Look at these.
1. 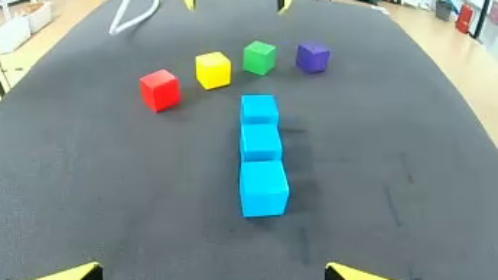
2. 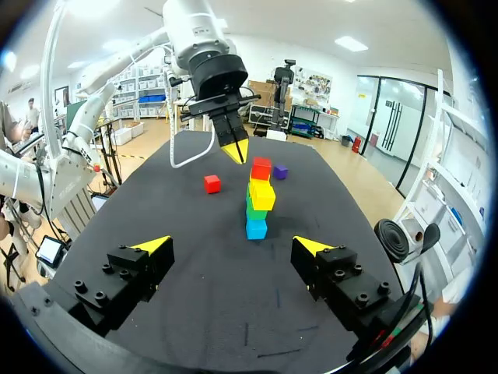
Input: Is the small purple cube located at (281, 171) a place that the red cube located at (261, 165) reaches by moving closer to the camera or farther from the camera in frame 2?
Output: Farther.
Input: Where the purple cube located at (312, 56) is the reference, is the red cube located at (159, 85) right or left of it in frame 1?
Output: Left.
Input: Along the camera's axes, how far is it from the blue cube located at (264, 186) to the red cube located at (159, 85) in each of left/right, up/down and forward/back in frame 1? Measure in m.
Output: Left: 0.092 m; up: 0.093 m; forward: 0.088 m.
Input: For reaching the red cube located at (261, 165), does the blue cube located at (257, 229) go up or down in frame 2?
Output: Up.
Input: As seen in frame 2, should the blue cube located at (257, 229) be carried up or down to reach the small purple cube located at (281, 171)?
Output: Up.
